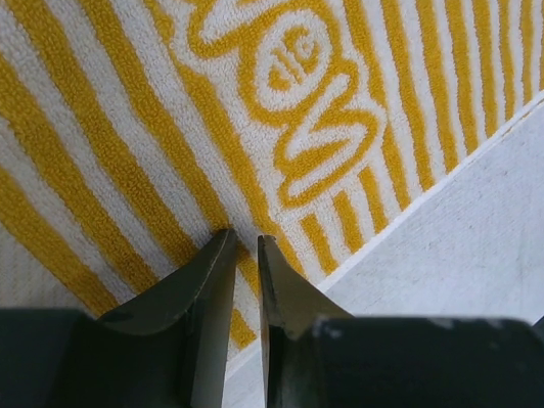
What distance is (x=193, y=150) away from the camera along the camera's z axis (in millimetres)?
127

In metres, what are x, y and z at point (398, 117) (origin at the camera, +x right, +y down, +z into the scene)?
(0.053, -0.036, 0.169)

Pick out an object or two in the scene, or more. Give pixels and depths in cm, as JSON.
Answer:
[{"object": "white lettering", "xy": [291, 78], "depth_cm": 13.6}]

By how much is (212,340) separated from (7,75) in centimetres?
8.2

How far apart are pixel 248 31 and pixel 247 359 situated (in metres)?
0.135

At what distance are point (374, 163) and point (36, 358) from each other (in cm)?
15.6

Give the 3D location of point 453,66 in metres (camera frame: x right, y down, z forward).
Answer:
(0.079, -0.060, 0.176)

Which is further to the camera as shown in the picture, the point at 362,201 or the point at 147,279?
the point at 362,201

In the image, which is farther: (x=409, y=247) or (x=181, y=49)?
(x=409, y=247)

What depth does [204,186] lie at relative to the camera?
0.437 feet

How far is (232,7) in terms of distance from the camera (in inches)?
4.60

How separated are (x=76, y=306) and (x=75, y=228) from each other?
0.088 feet

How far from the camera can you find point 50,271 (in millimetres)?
117

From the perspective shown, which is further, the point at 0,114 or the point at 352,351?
the point at 0,114

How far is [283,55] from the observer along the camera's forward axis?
13.1 centimetres

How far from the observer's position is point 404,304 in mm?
244

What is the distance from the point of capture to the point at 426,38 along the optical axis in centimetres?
16.2

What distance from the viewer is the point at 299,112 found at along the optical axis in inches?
5.60
